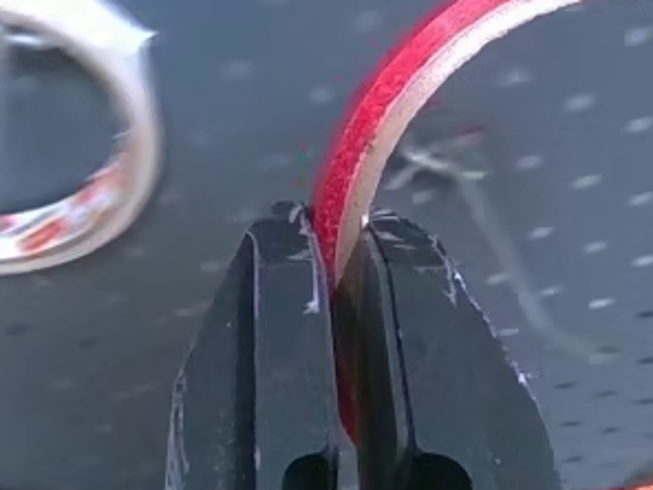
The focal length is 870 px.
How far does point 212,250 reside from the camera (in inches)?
11.01

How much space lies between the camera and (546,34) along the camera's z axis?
246 mm

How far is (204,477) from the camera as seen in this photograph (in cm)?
8.1

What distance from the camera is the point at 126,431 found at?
1.133 feet

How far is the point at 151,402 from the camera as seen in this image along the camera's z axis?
334 millimetres

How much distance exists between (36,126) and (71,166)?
0.057ft

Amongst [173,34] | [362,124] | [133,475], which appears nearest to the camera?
[362,124]

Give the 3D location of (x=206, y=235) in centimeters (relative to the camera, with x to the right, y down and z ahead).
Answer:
(-3.8, -0.3, 27.4)

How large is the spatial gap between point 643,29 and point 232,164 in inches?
4.86

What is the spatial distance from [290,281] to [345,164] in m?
0.025

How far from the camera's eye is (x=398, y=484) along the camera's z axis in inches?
3.38

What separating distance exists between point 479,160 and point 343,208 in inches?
6.36

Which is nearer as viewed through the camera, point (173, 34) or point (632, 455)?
point (173, 34)

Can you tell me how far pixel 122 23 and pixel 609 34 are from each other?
0.448 feet

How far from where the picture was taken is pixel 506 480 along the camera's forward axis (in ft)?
0.271

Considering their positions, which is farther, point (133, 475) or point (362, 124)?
point (133, 475)

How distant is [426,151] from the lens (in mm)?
267

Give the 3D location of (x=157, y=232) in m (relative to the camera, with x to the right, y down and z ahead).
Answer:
(-0.053, -0.004, 0.270)

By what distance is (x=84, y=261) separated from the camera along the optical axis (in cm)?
27.3

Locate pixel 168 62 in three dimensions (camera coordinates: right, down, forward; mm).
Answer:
(-42, -48, 227)

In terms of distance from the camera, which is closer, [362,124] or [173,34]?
[362,124]

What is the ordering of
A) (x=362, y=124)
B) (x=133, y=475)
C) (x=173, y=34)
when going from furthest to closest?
(x=133, y=475)
(x=173, y=34)
(x=362, y=124)

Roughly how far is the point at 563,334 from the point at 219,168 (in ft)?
0.545
